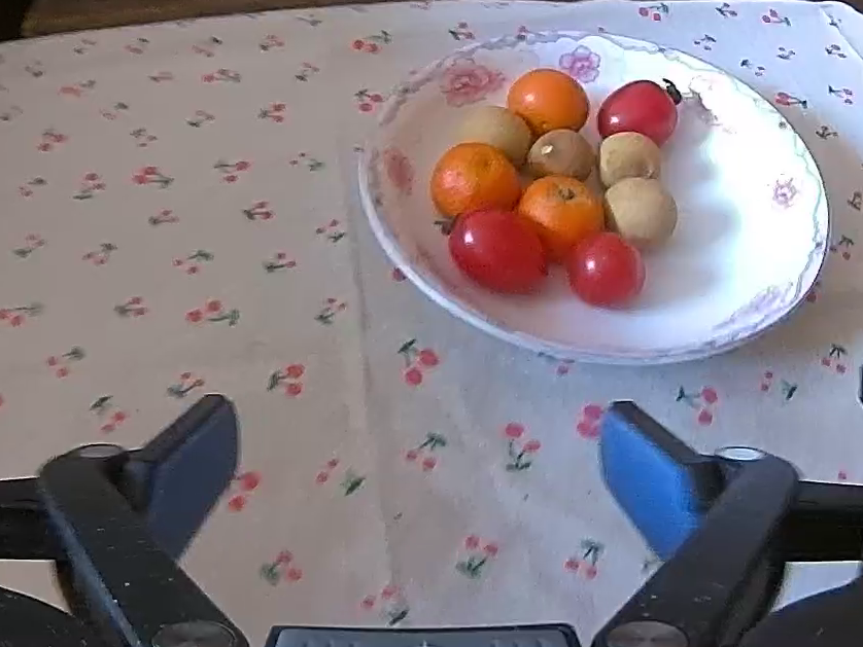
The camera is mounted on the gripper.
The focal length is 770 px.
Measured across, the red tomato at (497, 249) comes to 3.4cm.
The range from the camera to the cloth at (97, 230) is 30.9cm.
